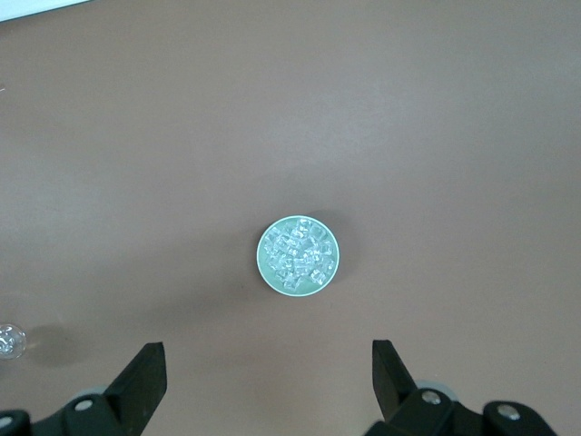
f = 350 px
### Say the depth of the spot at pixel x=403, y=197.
24.2 in

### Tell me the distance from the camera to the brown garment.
Not in the image

